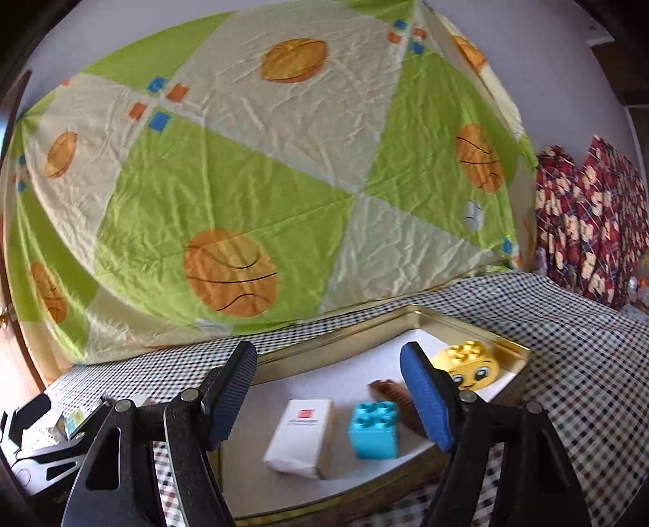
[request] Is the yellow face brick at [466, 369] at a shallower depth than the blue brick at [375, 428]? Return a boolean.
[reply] false
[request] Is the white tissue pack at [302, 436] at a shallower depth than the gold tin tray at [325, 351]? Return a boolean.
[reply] true
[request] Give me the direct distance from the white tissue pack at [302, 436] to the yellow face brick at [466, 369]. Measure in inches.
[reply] 6.0
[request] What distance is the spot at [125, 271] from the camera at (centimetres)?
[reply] 35.5
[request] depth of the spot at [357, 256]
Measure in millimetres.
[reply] 428
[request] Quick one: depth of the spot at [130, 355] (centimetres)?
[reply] 40.4
